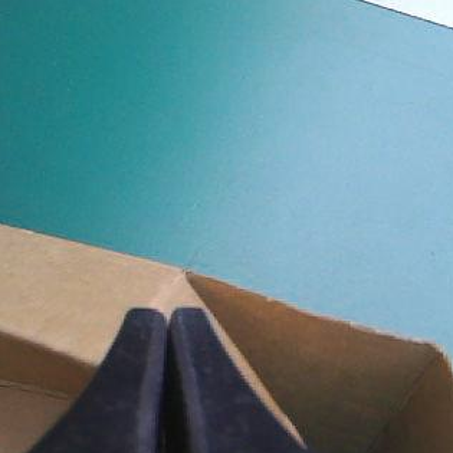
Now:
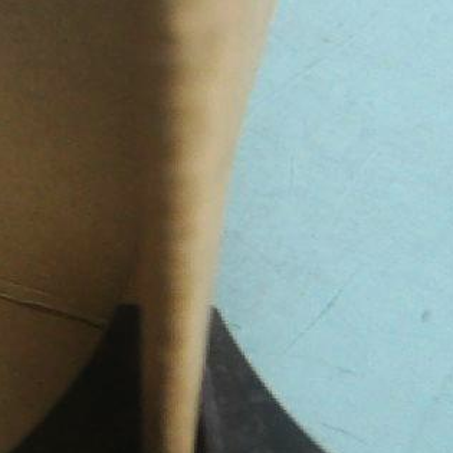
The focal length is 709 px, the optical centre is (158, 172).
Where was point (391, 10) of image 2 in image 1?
[321, 306]
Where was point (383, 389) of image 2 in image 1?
out of view
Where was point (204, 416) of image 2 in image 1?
on the gripper
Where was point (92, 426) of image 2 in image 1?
on the gripper
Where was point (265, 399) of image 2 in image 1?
on the gripper
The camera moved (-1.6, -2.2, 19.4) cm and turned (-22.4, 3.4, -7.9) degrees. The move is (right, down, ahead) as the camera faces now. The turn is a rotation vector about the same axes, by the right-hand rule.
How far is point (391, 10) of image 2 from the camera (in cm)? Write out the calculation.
Match in image 1: (321, 306)
Lens distortion: small
With the camera's turn undone = (321, 306) rotated by (22.4, -3.4, 7.9) degrees = (276, 44)
Disparity in x = 276 - 391 = -115 px
Pixels from centre = 276 - 158 = 118 px
Depth = (focal length · move right - pixels from centre · move ahead) / disparity = (709 · (-1.6) - 118 · 19.4) / (-115) = (-1134.4 - 2289.2) / (-115) = -3423.6 / (-115) = 29.8 cm
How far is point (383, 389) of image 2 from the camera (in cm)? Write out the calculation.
Match in image 1: out of view, so can't triangulate
Depth ≈ 27.1 cm
